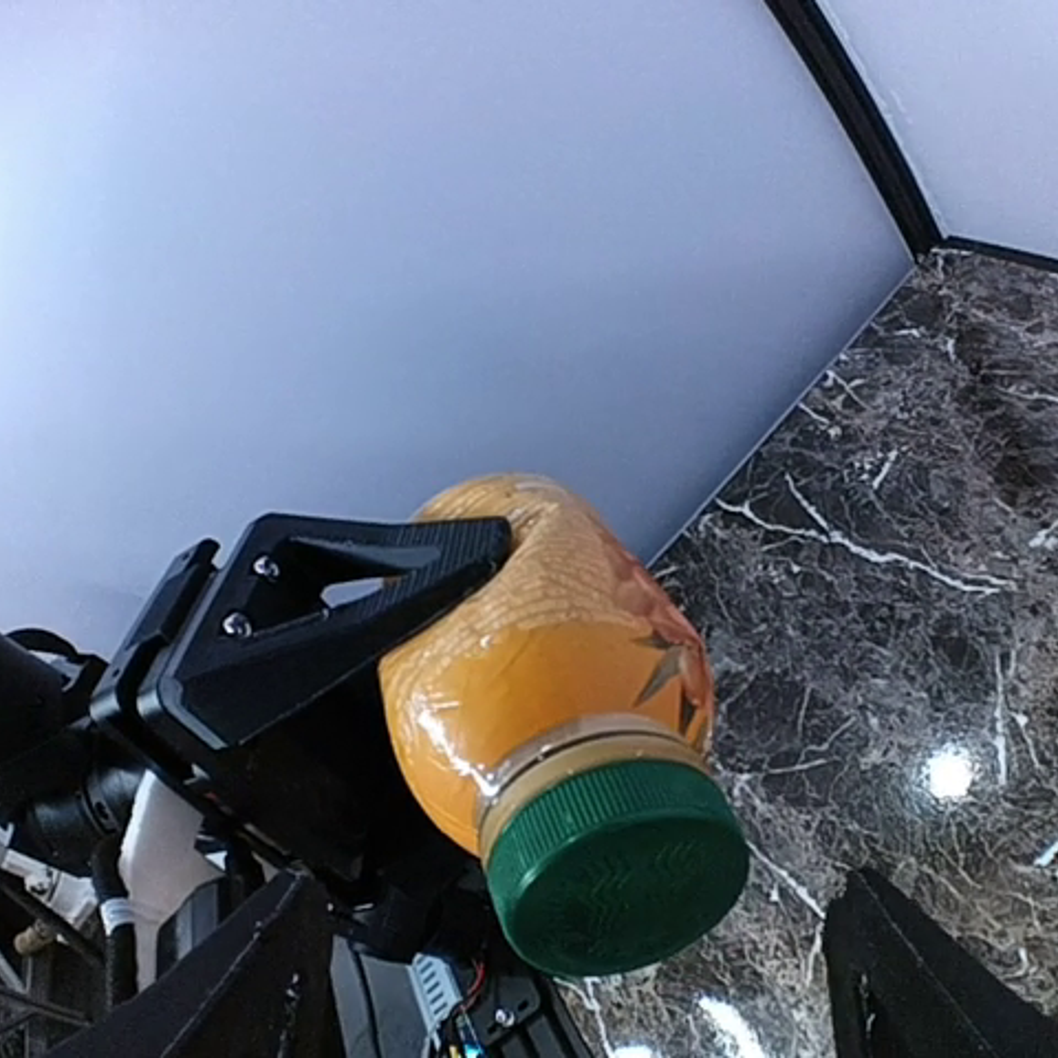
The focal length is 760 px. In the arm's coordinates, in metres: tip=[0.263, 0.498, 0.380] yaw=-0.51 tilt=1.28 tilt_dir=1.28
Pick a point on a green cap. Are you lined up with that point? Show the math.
Green cap: pixel (622, 865)
Where the gripper would land if lowered vertically: (641, 932)
Error right in the image ≈ 0.003 m
Error up in the image ≈ 0.009 m
Image right, in the arm's axes = (cos(yaw), sin(yaw)) = (cos(-0.51), sin(-0.51)) = (0.873, -0.488)
Image up, in the arm's axes = (-sin(yaw), cos(yaw)) = (0.488, 0.873)
Move = error right × image right + error up × image up = 0.003 × (0.873, -0.488) + 0.009 × (0.488, 0.873) = (0.007, 0.006) m
Target = tip + move = (0.263, 0.498) + (0.007, 0.006) = (0.270, 0.504) m
Distance to move = √(0.007² + 0.006²) = 0.009 m
Lined up (within 0.02 m)? 0.009 < 0.02, so yes
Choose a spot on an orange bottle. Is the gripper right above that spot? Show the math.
Orange bottle: pixel (547, 710)
Where the gripper would land if lowered vertically: (641, 932)
Error right in the image ≈ -0.008 m
Error up in the image ≈ 0.037 m
Image right, in the arm's axes = (cos(yaw), sin(yaw)) = (cos(-0.51), sin(-0.51)) = (0.873, -0.488)
Image up, in the arm's axes = (-sin(yaw), cos(yaw)) = (0.488, 0.873)
Move = error right × image right + error up × image up = -0.008 × (0.873, -0.488) + 0.037 × (0.488, 0.873) = (0.011, 0.036) m
Target = tip + move = (0.263, 0.498) + (0.011, 0.036) = (0.274, 0.534) m
Distance to move = √(0.011² + 0.036²) = 0.038 m
Lined up (within 0.02 m)? 0.038 ≥ 0.02, so no
